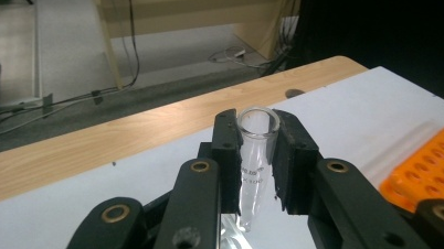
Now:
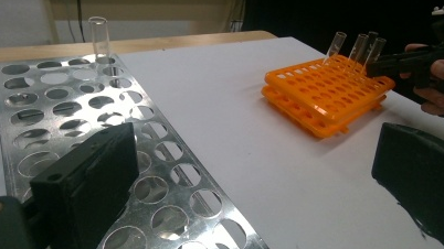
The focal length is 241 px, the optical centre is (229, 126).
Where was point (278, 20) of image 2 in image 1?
[340, 19]
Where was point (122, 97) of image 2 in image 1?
out of view
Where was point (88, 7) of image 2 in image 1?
[141, 22]
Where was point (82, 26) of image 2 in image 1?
[135, 42]
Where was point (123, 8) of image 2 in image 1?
[172, 19]
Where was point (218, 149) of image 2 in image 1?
out of view
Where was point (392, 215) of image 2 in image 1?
out of view
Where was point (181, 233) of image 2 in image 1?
out of view
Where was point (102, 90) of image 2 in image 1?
out of view
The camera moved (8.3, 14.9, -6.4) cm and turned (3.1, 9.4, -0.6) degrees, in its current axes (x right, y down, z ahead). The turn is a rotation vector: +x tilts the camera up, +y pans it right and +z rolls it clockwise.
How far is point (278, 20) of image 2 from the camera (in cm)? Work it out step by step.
Same point in image 1: (340, 19)
Lens distortion: small
Without the rotation = (340, 19) rotated by (-3.1, -9.4, 0.6) degrees = (294, 41)
Shift in y = 41 − 20 = 21 px
Pixels from centre = 41 − 126 = -85 px
Depth = (focal length × move down − pixels from centre × move ahead) / shift = (241 × 14.9 − (-85) × (-6.4)) / 21 = (3590.9 − 544) / 21 = 3046.9 / 21 = 145.1 cm
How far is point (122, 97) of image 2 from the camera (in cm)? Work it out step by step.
Same point in image 1: out of view, so can't triangulate
Estimated depth ≈ 20.2 cm
